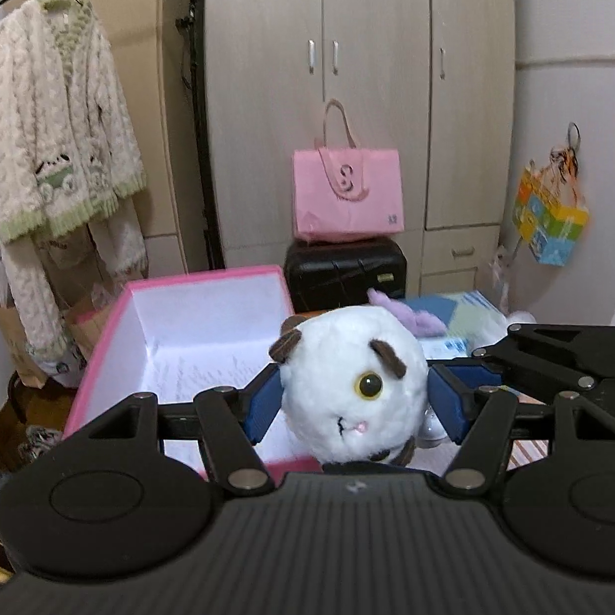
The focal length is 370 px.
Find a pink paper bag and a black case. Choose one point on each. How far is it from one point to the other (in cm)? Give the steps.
Pink paper bag: at (348, 192), depth ≈ 103.8 cm
Black case: at (326, 275), depth ≈ 102.8 cm
Difference in the image plane ≈ 24.5 cm
Depth difference = 103.8 − 102.8 = 1.0 cm
Distance = √(difference in the image plane² + depth difference²) = √(24.5² + 1.0²) = 24.5 cm
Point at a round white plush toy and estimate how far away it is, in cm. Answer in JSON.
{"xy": [354, 369], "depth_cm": 13.7}
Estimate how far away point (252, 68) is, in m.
0.907
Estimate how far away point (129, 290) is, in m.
0.402
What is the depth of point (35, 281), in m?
0.649
